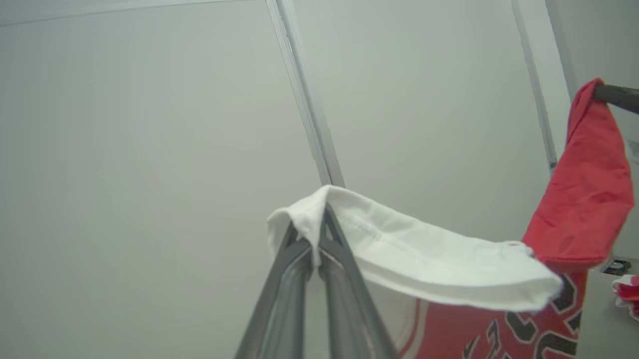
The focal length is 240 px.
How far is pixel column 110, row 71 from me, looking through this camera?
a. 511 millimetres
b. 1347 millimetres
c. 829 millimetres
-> a.
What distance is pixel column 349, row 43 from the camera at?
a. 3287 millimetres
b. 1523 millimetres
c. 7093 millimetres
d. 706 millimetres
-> d.
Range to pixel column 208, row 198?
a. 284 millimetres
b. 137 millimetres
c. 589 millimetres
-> c.
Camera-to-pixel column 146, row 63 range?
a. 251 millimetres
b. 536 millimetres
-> b.
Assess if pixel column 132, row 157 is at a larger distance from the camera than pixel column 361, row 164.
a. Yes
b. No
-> b.
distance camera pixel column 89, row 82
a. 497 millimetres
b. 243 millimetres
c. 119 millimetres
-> a.
